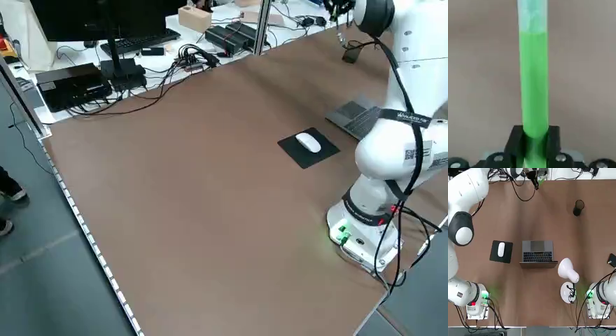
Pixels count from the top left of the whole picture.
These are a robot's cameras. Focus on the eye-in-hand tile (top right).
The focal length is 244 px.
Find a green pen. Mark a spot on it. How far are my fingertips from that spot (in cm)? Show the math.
Where the fingertips would meet: at (537, 138), depth ~ 15.6 cm
Green pen: at (533, 66), depth ~ 12.3 cm
Forward = object depth - fingertip depth = 12.3 - 15.6 = -3.3 cm
Right of the fingertips ~ 0.0 cm
Down from the fingertips ~ -4.7 cm
Straight-line distance = sqrt(forward**2 + right**2 + down**2) = sqrt((-3.3)**2 + 0.0**2 + (-4.7)**2) = 5.7 cm
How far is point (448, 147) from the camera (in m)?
0.465
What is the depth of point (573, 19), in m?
0.515
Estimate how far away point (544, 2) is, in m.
0.117
